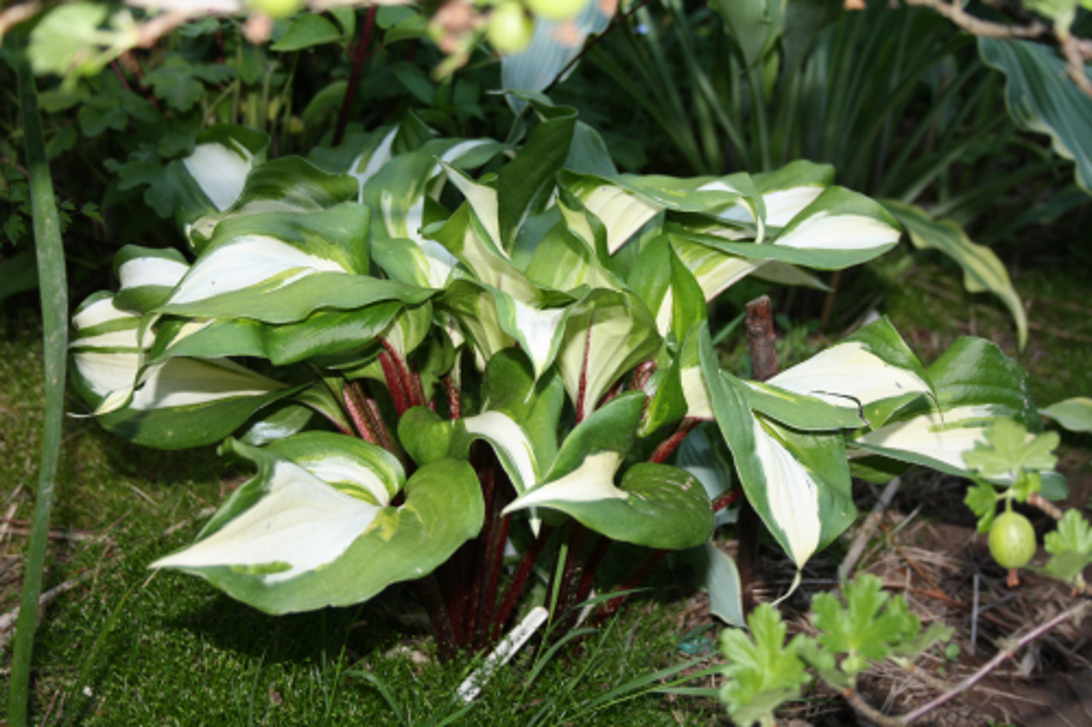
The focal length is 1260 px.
Input: Give me the range from the camera to the hosta plant located at <501, 365>. I need it in cm.
Output: about 65.7 centimetres
Input: Ignore everything else; how wide is the variegated hosta leaf located at <330, 525>? I need it in cm.
Output: about 7.6 centimetres
Input: What's the overall length of the variegated hosta leaf located at <330, 525>? I need it in cm.
Output: about 14.4 centimetres
Input: Jaw opening for the red stem located at <481, 553>? I need it in cm.
Output: about 0.7 centimetres
Input: Next: overall length of the hosta plant located at <501, 365>. I need it in cm.
Output: about 49.2 centimetres
Input: Can you estimate how long the clump of leaves located at <822, 653> is? I need it in cm.
Output: about 8.8 centimetres
Input: Please tell me the depth of the clump of leaves located at <822, 653> as seen from the camera. I need it in cm.
Output: about 47.4 centimetres
